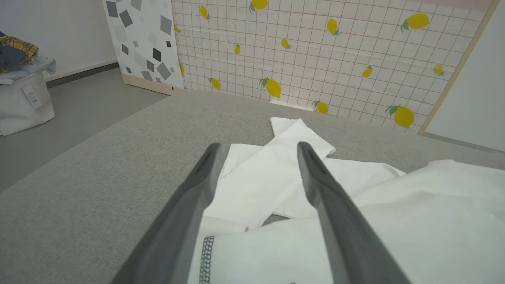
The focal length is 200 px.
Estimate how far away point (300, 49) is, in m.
0.819
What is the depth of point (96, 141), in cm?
31.1
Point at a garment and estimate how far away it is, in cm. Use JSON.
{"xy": [394, 221], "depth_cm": 19.0}
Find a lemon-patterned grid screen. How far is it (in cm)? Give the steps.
Position in the image: (315, 59)
Edges: (176, 38), (454, 71)
Apparent size = √((454 − 176)² + (71 − 38)²) = 280 px
Real size ≈ 120.7 cm
Depth = focal length × real size ÷ apparent size = 200 × 120.7 ÷ 280 = 86.2 cm
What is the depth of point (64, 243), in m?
0.184
